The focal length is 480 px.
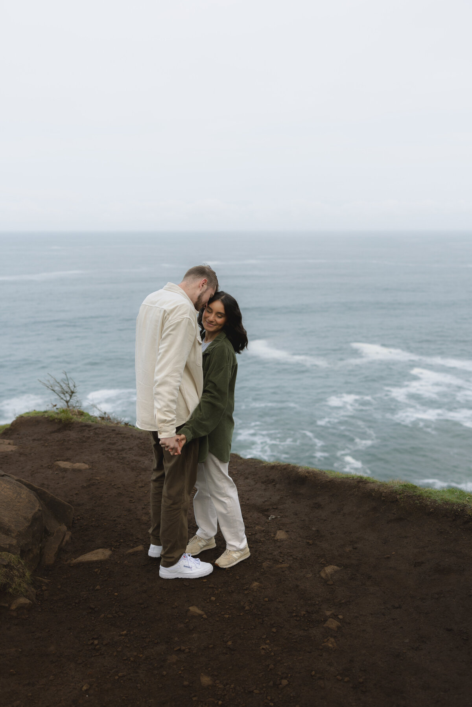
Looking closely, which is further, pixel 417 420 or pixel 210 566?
pixel 417 420

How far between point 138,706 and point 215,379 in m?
2.43

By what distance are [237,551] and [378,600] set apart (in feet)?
4.50

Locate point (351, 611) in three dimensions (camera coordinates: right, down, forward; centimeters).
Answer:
(98, 220, 411)

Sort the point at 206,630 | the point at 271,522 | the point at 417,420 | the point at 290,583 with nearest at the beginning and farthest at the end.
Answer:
the point at 206,630 → the point at 290,583 → the point at 271,522 → the point at 417,420

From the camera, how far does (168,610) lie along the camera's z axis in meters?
4.09

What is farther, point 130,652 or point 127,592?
point 127,592

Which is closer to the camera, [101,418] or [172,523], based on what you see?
[172,523]

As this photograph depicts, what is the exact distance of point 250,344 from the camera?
157 ft

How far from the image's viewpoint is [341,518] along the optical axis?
19.3ft

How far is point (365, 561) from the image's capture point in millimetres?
4953

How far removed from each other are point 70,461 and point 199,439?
12.7 ft

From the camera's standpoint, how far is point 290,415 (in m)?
32.8

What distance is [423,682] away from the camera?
326 cm

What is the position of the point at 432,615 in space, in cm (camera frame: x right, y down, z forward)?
(163, 217, 400)

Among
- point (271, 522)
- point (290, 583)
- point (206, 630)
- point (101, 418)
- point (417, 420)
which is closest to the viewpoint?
point (206, 630)

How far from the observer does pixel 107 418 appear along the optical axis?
11.2m

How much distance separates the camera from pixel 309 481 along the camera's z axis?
6.88 metres

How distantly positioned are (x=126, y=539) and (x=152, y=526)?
669mm

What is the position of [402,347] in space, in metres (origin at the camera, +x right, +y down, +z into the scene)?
(16.90, -0.64, 49.06)

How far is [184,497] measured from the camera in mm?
4391

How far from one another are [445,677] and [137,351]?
10.8ft

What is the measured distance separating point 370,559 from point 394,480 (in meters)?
1.79
